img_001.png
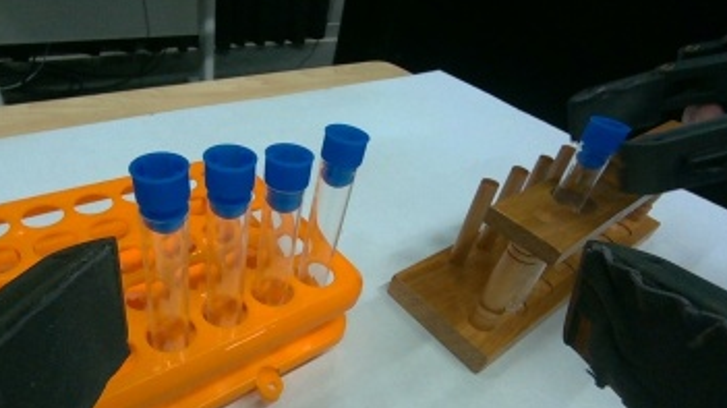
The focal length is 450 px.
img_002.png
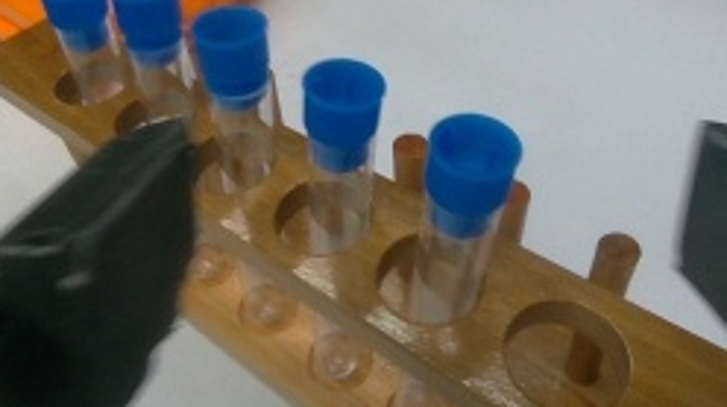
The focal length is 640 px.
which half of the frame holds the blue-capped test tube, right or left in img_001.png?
Left
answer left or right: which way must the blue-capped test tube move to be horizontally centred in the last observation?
Left
